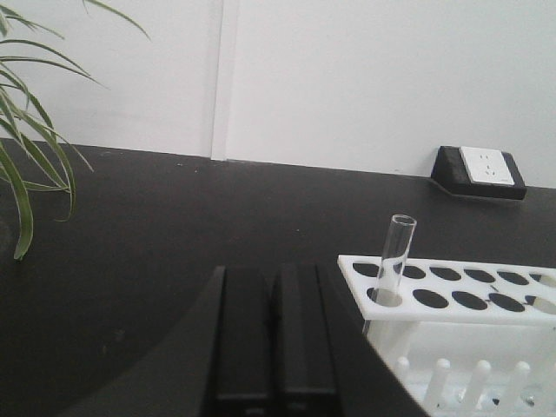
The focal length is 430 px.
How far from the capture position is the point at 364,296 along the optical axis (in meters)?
0.283

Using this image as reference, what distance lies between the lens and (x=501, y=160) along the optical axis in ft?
2.754

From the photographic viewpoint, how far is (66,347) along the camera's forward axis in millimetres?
331

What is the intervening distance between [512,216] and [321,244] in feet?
1.289

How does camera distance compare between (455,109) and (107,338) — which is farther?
(455,109)

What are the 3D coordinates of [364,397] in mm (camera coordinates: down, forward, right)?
(33, 68, 15)

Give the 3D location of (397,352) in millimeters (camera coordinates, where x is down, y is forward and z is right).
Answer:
(113, 302, 90)

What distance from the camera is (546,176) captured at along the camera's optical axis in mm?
911

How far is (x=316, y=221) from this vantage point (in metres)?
0.606

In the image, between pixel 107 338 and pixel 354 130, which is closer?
pixel 107 338

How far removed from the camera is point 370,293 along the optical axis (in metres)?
0.295

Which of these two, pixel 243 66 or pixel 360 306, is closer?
pixel 360 306

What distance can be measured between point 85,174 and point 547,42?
33.11 inches

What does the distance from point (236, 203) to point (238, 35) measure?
0.303m

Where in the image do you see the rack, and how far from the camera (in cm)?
[452, 281], 31.5 cm

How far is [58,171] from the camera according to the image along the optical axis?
0.641 m

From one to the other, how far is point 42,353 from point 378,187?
59.7 centimetres

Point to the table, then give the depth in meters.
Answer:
(157,226), 0.530 meters

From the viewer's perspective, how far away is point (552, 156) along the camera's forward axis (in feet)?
2.930
